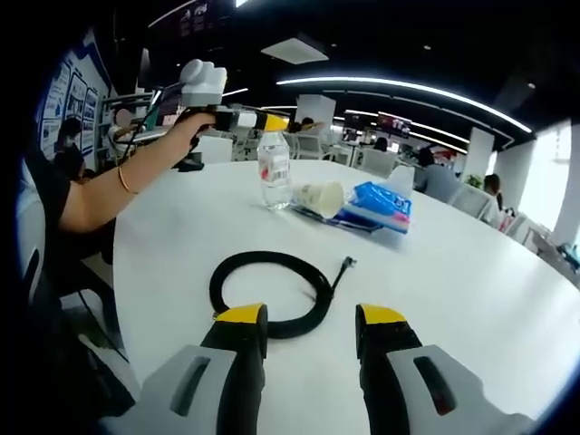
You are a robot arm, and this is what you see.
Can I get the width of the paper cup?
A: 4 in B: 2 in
B
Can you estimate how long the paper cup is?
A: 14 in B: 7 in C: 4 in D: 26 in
C
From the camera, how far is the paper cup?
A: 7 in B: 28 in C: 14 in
C
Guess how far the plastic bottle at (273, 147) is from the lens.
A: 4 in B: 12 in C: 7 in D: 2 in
B
